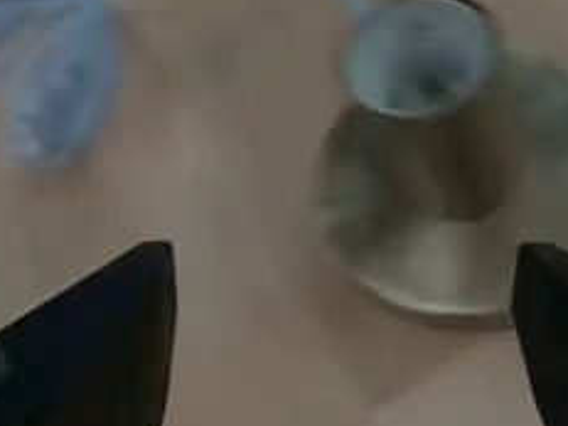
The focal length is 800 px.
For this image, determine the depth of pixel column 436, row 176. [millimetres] 233 millimetres
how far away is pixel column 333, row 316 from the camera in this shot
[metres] 0.264 metres
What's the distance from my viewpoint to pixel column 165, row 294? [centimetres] 10.1 centimetres
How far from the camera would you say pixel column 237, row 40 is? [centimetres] 33.9 centimetres
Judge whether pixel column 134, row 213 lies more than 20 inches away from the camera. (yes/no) no
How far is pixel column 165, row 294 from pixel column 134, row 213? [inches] 8.7 inches
